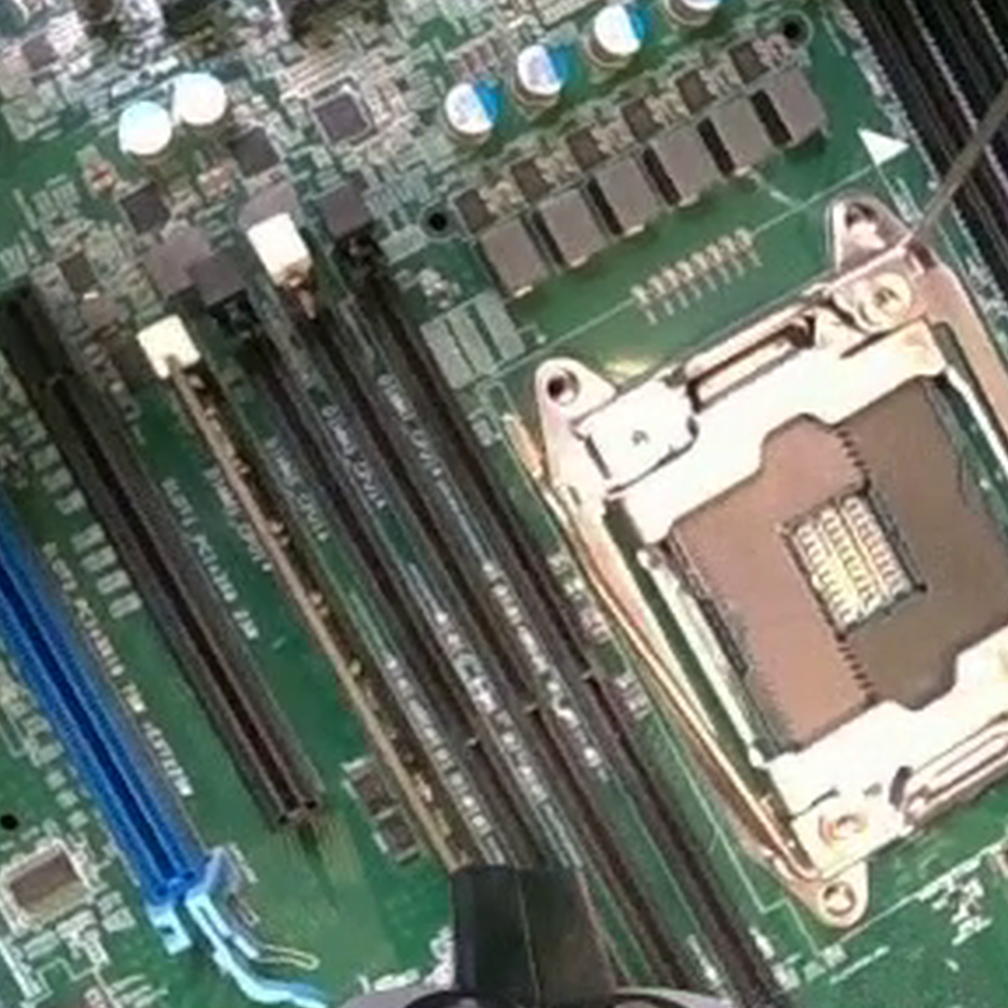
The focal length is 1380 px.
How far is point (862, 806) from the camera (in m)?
0.222
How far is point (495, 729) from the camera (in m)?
0.220
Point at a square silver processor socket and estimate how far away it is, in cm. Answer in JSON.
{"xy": [841, 565], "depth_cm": 22.6}
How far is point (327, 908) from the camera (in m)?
0.217
